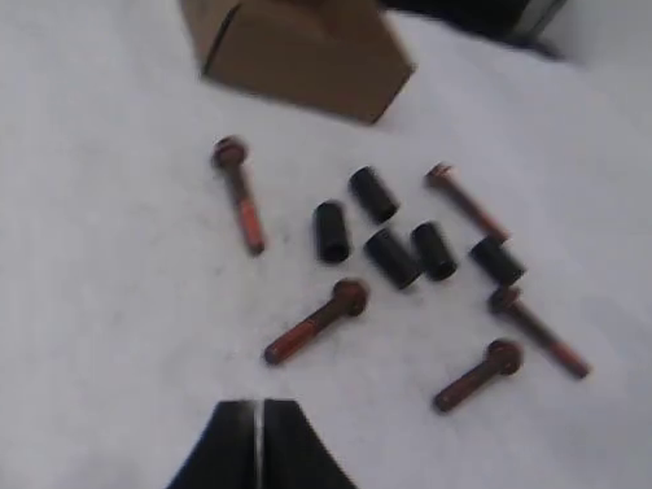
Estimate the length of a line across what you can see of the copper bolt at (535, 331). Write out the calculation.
Actual size ≈ 7.2 cm
Edge pixels: (495, 291), (582, 378)
Size in pixels = √((582 − 495)² + (378 − 291)²) = 123 px
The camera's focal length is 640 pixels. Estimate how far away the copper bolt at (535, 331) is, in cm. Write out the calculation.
Distance from the camera = focal length × actual size / size in pixels = 640 × 7.2 / 123 = 37.5 cm
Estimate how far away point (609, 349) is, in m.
0.43
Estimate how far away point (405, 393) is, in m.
0.31
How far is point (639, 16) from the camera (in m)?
0.75
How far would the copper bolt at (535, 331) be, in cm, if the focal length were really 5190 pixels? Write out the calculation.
Distance from the camera = focal length × actual size / size in pixels = 5190 × 7.2 / 123 = 303.8 cm
